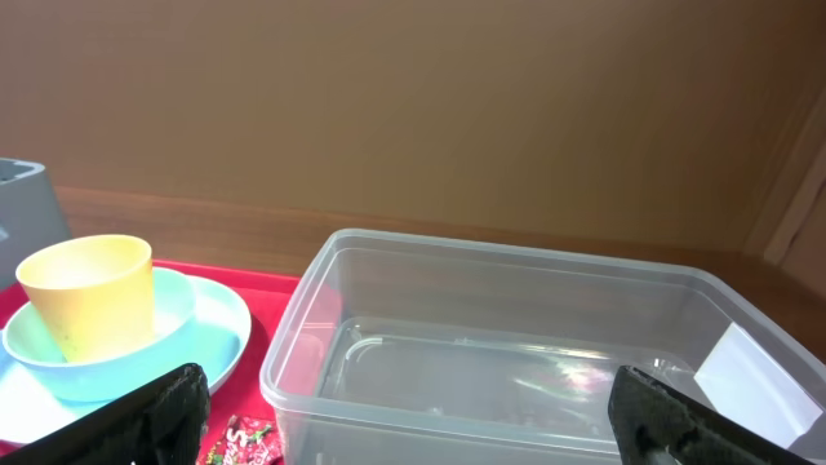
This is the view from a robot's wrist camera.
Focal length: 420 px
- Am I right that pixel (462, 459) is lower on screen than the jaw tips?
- yes
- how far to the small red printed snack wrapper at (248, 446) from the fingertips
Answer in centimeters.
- 21.9 centimetres
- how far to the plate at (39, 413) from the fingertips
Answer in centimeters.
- 32.0 centimetres
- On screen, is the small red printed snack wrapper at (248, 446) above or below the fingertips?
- below
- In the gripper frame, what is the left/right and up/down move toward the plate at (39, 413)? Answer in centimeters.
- left by 24.8 centimetres and down by 15.5 centimetres
